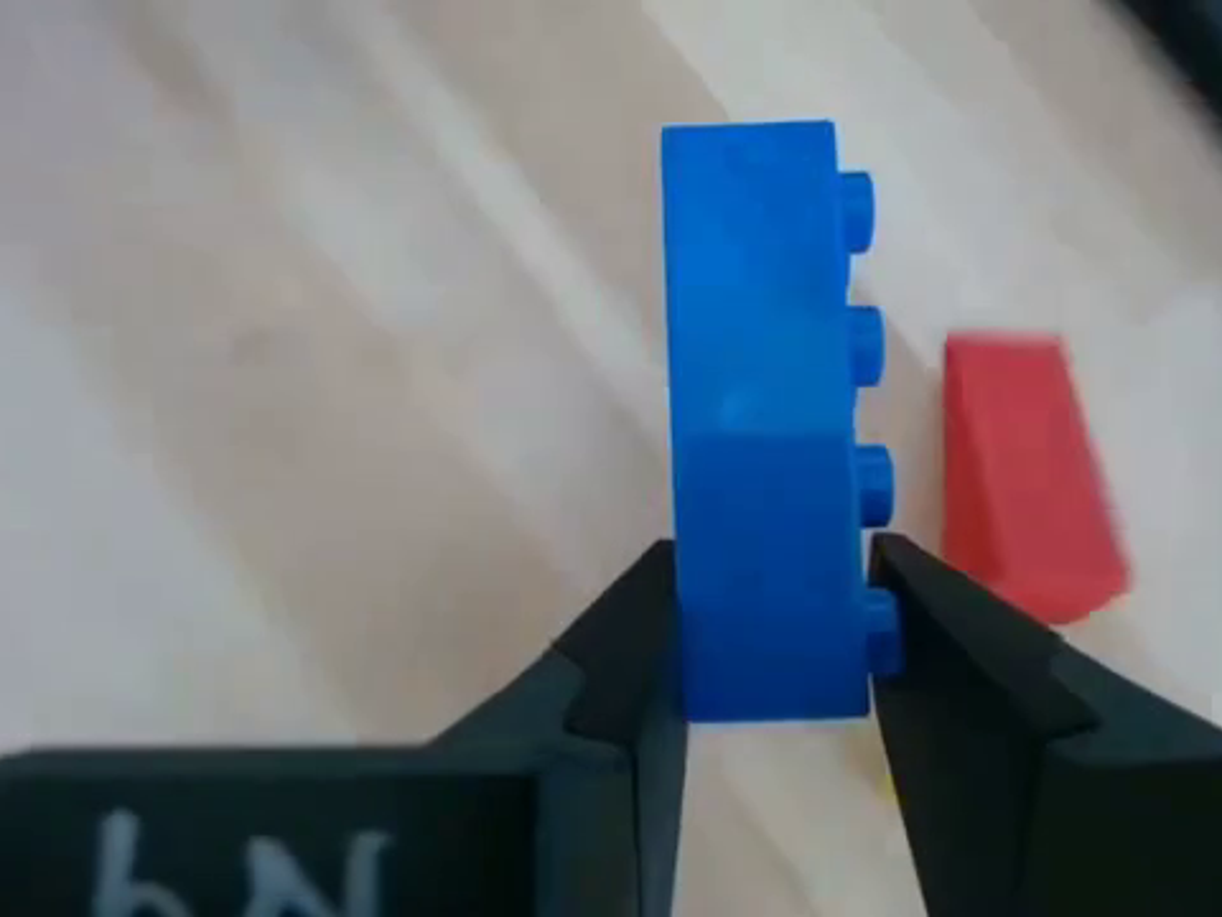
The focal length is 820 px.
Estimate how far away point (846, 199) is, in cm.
9.4
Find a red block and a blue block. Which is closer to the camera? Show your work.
Red block: pixel (1032, 480), depth ≈ 16.6 cm
Blue block: pixel (765, 421), depth ≈ 9.0 cm
Compare the depths: 9.0 < 16.6
Answer: blue block
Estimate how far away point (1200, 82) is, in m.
0.200
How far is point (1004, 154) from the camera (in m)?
0.192
